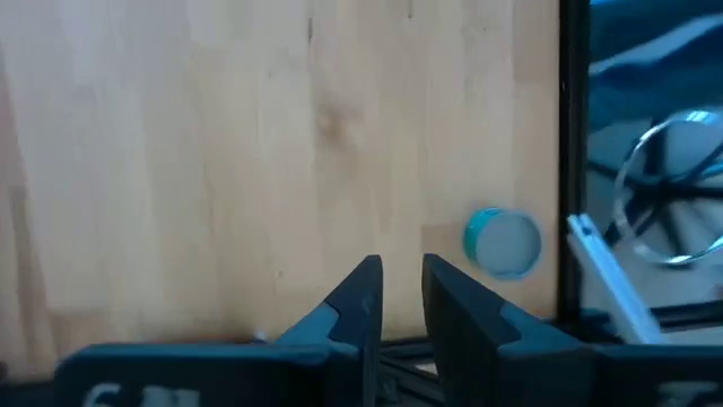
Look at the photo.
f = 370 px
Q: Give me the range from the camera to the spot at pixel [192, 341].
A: Around 33.2cm.
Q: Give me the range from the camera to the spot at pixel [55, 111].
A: Around 29.3cm.
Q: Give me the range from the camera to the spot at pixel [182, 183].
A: Around 31.3cm.
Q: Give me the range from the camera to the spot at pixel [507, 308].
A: Around 7.1cm.
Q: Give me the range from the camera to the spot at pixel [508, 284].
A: Around 36.6cm.
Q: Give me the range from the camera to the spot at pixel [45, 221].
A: Around 30.1cm.
